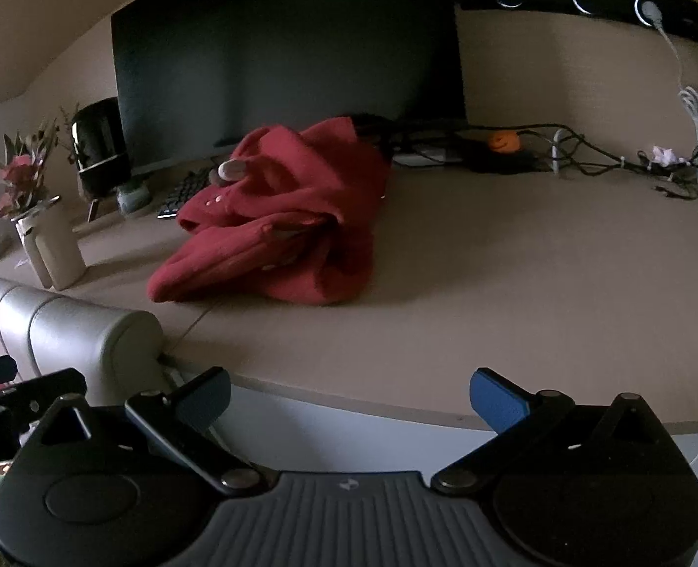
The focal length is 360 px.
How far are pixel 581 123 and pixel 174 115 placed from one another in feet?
2.647

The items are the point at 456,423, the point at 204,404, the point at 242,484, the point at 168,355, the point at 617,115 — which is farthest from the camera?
the point at 617,115

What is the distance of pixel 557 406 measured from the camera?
8.3cm

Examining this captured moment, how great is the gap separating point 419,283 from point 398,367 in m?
0.108

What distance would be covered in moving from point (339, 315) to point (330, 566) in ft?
0.958

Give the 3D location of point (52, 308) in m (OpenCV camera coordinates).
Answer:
(-0.344, 0.027, 0.322)

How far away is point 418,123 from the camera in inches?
21.37

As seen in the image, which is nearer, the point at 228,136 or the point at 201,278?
the point at 201,278

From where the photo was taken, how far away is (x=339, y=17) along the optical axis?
49.4 centimetres

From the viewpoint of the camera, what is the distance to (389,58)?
508 millimetres

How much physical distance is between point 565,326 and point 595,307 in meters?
0.045

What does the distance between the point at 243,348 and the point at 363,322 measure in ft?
0.356

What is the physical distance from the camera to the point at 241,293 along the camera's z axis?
14.99 inches

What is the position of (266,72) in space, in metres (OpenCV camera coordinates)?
(-0.145, -0.380, 0.570)

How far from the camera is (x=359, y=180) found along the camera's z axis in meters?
0.430

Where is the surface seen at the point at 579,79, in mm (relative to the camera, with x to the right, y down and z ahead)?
(420, -372, 493)

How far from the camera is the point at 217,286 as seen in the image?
1.205ft

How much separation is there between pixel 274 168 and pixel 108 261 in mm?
364

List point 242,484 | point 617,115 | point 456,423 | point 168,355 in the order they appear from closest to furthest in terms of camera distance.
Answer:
point 242,484, point 456,423, point 168,355, point 617,115

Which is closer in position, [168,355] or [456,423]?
[456,423]

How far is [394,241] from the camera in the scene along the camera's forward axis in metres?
0.425

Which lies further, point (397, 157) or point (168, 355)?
point (397, 157)

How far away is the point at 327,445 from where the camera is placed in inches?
11.65
